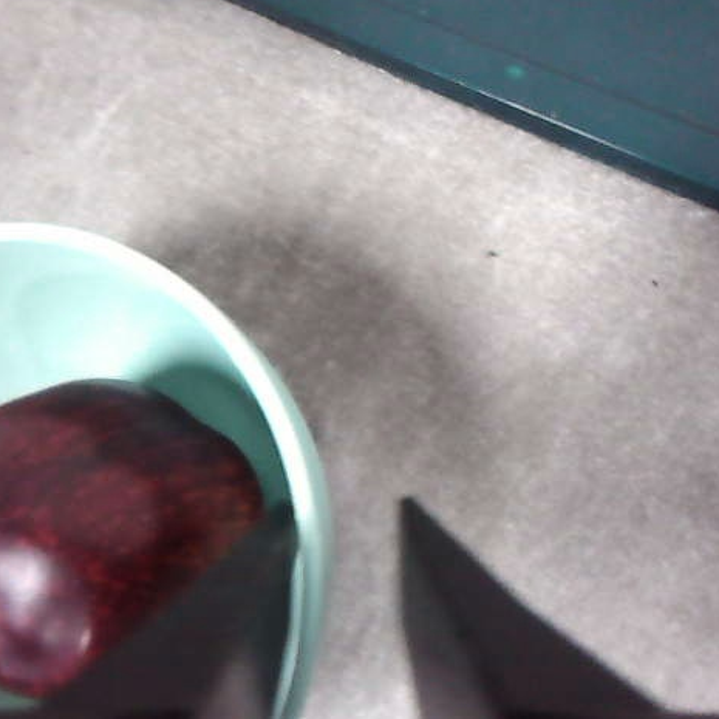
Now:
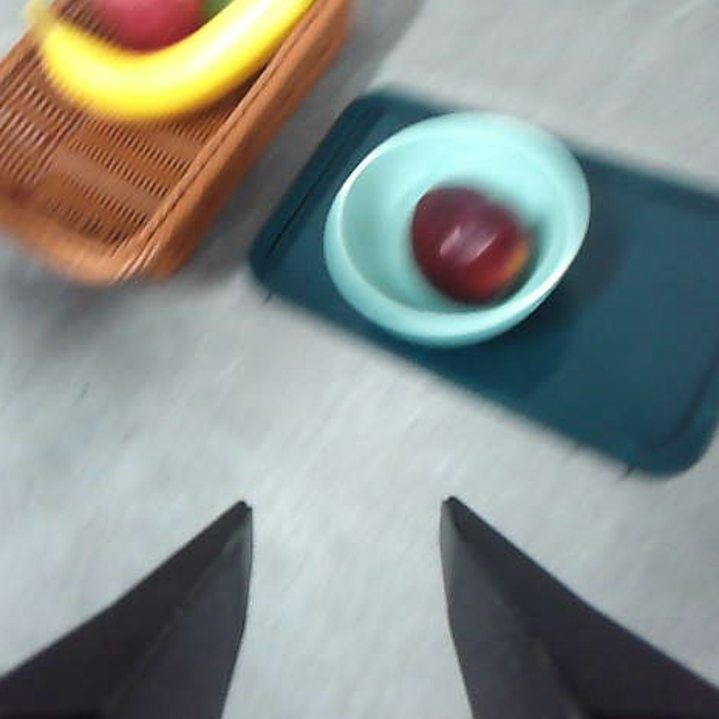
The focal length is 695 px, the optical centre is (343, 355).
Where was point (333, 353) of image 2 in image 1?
[302, 93]
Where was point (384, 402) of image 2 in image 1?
[422, 202]
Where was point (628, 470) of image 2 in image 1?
out of view
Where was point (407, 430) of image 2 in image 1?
[478, 265]
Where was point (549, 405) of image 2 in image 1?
out of view
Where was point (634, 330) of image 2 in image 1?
out of view
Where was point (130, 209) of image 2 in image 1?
out of view
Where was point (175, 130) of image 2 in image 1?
out of view
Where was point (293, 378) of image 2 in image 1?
[218, 157]
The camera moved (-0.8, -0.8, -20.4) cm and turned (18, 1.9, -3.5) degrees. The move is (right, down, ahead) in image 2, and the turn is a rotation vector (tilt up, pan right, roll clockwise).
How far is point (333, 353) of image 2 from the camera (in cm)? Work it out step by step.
Same point in image 1: (302, 93)
Lens distortion: small
Without the rotation = (302, 93) rotated by (-18, -1.9, 3.5) degrees = (291, 320)
Disparity in x = 291 - 333 = -42 px
Pixels from centre = 291 - 343 = -52 px
Depth = (focal length × move right - pixels from centre × move ahead) / disparity = (695 × (-0.8) - (-52) × (-20.4)) / (-42) = (-556 - 1060.8) / (-42) = -1616.8 / (-42) = 38.5 cm
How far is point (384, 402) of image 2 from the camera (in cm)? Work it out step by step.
Same point in image 1: (422, 202)
Lens distortion: small
Without the rotation = (422, 202) rotated by (-18, -1.9, 3.5) degrees = (400, 427)
Disparity in y = 427 - 402 = 25 px
Pixels from centre = 427 - 355 = 72 px
Depth = (focal length × move down - pixels from centre × move ahead) / disparity = (695 × (-0.8) - 72 × (-20.4)) / 25 = (-556 - (-1468.8)) / 25 = 912.8 / 25 = 36.5 cm
